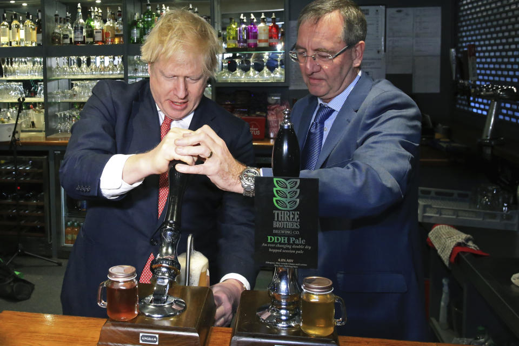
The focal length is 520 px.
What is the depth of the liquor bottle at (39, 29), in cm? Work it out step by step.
Edges: (38, 10), (39, 45)
Real size ≈ 39.0 cm
Size in pixels = sqrt((39 - 38)^2 + (45 - 10)^2) = 35 px
Distance = focal length * real size / size in pixels = 520 * 39.0 / 35 = 579.4 cm
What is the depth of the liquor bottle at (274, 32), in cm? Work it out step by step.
Edges: (274, 13), (274, 47)
Real size ≈ 34.5 cm
Size in pixels = 47 - 13 = 34 px
Distance = focal length * real size / size in pixels = 520 * 34.5 / 34 = 527.6 cm
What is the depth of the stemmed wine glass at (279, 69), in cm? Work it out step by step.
Edges: (278, 54), (278, 81)
Real size ≈ 28.0 cm
Size in pixels = 81 - 54 = 27 px
Distance = focal length * real size / size in pixels = 520 * 28.0 / 27 = 539.3 cm
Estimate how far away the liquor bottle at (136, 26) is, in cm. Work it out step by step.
Edges: (136, 13), (135, 43)
Real size ≈ 31.4 cm
Size in pixels = sqrt((136 - 135)^2 + (43 - 13)^2) = 30 px
Distance = focal length * real size / size in pixels = 520 * 31.4 / 30 = 544.3 cm
